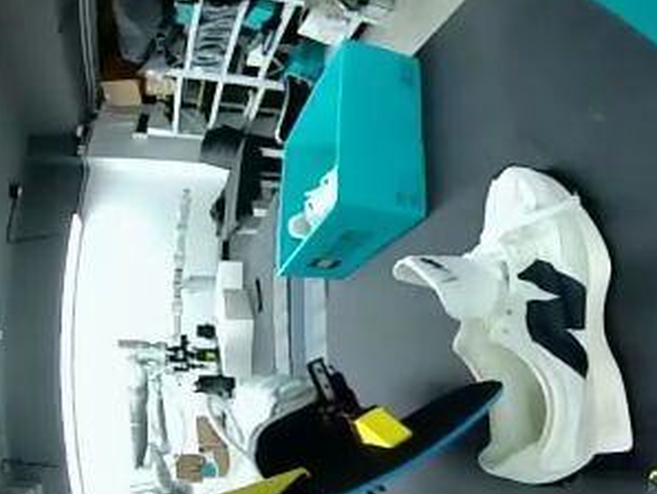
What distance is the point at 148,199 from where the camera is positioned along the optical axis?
4.93 metres

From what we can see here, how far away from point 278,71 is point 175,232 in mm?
1933

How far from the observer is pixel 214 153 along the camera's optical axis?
4878 millimetres

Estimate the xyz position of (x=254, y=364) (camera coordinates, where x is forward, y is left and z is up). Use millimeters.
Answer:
(2103, 362, -527)

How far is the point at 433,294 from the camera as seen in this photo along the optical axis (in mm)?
618

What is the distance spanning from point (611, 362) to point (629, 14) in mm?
271

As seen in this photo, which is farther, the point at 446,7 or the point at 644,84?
the point at 446,7

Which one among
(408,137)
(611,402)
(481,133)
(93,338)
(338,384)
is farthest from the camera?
(93,338)

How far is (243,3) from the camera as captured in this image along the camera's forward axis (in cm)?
323.9

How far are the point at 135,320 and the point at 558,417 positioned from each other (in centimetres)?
474.8

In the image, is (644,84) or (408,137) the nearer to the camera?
(644,84)

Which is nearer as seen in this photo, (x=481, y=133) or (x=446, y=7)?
(x=481, y=133)

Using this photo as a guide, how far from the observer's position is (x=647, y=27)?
244mm

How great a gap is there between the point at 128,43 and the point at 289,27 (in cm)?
141.9

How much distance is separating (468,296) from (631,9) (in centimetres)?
23.8

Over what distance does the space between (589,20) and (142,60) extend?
4039 mm

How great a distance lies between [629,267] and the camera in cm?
31.7

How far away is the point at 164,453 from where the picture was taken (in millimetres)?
2407

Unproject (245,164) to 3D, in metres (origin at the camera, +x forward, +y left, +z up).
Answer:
(3.888, 0.729, 0.699)

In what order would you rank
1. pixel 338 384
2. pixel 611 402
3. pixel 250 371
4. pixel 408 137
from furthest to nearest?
pixel 250 371
pixel 408 137
pixel 338 384
pixel 611 402

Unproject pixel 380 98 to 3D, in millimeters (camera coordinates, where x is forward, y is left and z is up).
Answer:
(689, -68, 229)

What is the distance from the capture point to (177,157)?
5.13 meters

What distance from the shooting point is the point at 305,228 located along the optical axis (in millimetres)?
896
